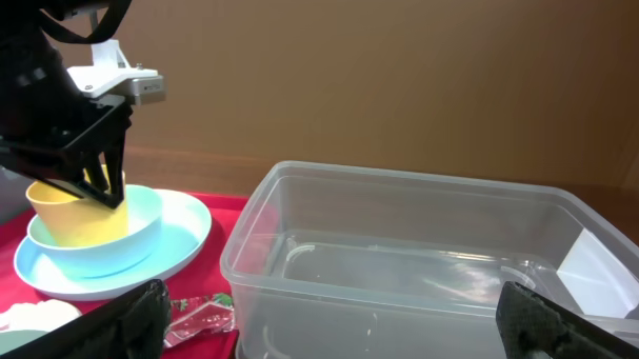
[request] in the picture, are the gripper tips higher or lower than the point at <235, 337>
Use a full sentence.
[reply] The gripper tips are higher in the picture.
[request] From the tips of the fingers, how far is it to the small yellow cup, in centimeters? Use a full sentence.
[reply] The distance separating the small yellow cup from the fingertips is 32.6 cm.
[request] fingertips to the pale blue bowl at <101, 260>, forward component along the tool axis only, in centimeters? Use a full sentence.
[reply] Along where the gripper points, the separation between its tips and the pale blue bowl at <101, 260> is 17.2 cm.
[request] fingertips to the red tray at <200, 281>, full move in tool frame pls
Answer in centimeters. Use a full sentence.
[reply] It's 13.3 cm to the left, 16.7 cm down and 18.8 cm forward.
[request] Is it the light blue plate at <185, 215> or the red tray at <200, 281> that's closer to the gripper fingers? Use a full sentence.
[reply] Of the light blue plate at <185, 215> and the red tray, the manipulator's fingertips sit nearer to the red tray.
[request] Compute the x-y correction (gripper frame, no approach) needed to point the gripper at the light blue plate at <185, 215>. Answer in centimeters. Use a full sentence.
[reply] Move the gripper 18.5 cm to the left and 15.3 cm down.
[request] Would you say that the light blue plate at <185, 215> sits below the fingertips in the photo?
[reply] No.
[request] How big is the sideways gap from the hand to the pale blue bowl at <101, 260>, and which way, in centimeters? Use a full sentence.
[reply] With respect to the gripper tips, the lateral displacement of the pale blue bowl at <101, 260> is 21.1 cm to the left.
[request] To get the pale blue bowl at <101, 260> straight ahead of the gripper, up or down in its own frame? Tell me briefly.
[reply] The gripper should go down.
